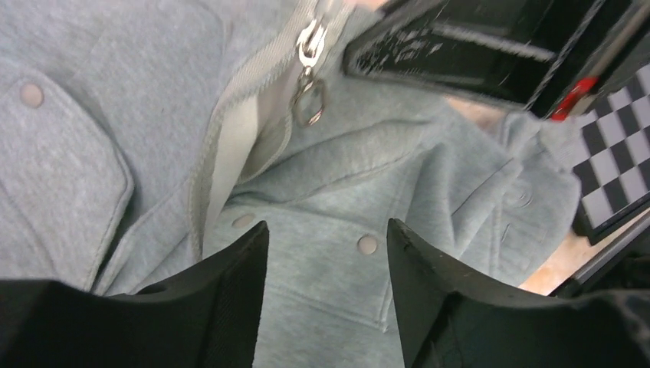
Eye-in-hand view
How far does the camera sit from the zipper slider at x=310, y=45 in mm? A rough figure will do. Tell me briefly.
Maybe 121 mm.

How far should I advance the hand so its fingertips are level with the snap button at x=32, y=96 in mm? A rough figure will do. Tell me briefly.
About 94 mm along the axis.

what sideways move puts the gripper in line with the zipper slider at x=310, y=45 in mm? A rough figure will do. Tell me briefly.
7 mm to the left or so.

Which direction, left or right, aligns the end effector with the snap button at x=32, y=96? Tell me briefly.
Left, that's it.

